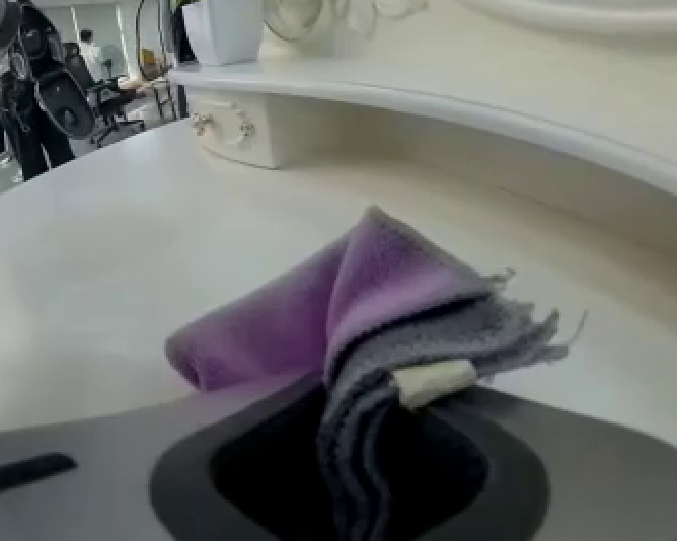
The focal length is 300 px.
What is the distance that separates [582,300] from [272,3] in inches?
15.61

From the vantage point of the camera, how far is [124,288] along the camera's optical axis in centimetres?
17.4

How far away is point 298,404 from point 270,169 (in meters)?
0.234

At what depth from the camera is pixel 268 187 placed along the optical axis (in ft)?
0.829

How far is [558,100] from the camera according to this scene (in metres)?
0.167

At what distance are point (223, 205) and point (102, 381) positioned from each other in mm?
154

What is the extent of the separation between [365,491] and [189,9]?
0.395 metres

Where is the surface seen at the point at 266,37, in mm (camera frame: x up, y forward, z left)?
(276, 298, 91)

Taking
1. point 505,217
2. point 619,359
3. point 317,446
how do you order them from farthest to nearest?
point 505,217 > point 619,359 > point 317,446

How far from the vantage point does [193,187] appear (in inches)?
10.23

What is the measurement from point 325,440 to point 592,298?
166 millimetres

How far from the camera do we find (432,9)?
186 mm

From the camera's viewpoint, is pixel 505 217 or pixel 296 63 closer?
pixel 505 217

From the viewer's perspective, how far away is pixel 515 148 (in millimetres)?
212

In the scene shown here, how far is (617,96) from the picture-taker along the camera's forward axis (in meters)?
0.138

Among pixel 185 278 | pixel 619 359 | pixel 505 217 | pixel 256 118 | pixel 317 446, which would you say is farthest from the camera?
pixel 256 118

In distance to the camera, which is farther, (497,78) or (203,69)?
(203,69)

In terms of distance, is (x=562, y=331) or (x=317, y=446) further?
(x=562, y=331)

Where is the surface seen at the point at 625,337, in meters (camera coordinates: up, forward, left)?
(-0.043, 0.128, -0.154)

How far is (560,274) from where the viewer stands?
16.4 centimetres

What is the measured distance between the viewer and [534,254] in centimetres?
17.9

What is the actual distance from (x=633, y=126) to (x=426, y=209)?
16.3cm

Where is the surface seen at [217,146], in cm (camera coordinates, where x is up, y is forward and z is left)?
(12.7, 29.3, 12.9)
